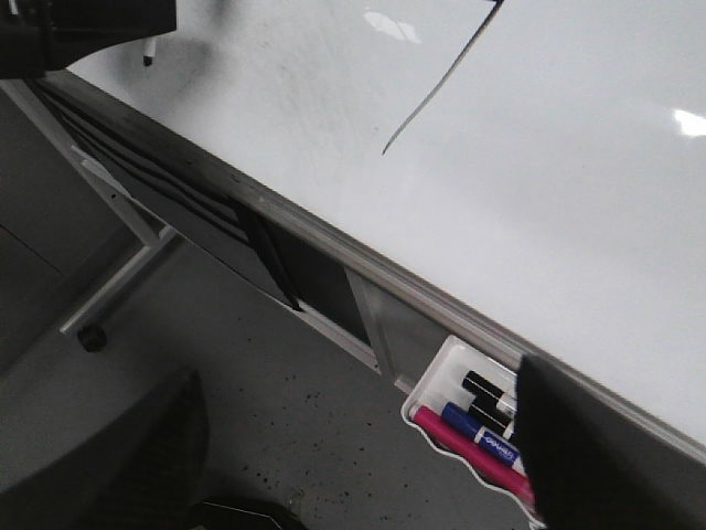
How far apart are the spot at 458,410 and the spot at 637,115 in real space, point to point?
Answer:
27.0 centimeters
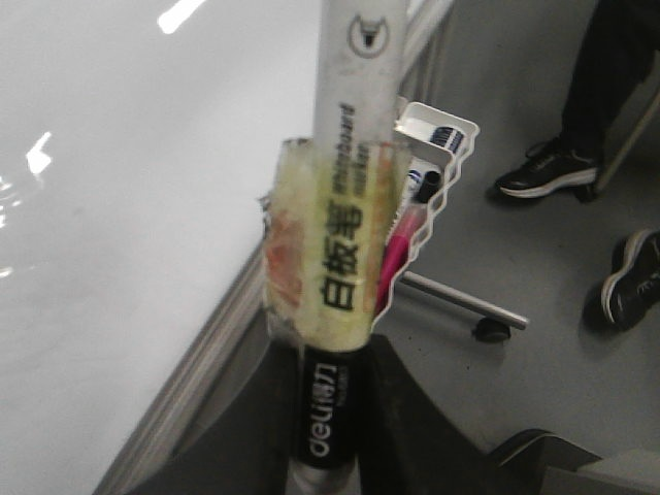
How far apart are the spot at 549,171 and the spot at 638,401 in real space, point to point?
Answer:
51.1 centimeters
